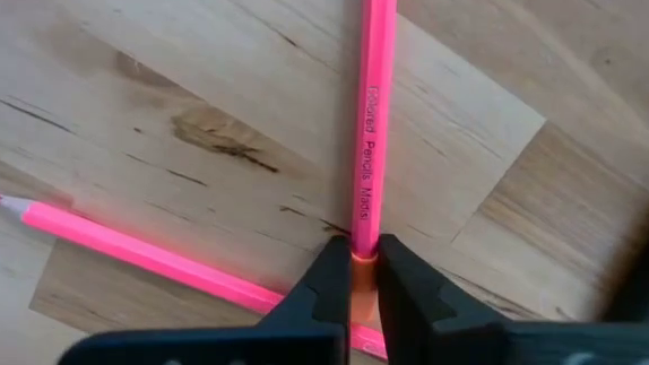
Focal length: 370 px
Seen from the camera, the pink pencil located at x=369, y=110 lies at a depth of 3.4 in.
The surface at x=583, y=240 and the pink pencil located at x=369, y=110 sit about 3.0 in from each other.
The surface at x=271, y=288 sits 4.2 in from the camera.
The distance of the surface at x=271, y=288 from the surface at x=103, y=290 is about 1.9 in.
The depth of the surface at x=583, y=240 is 4.1 in.
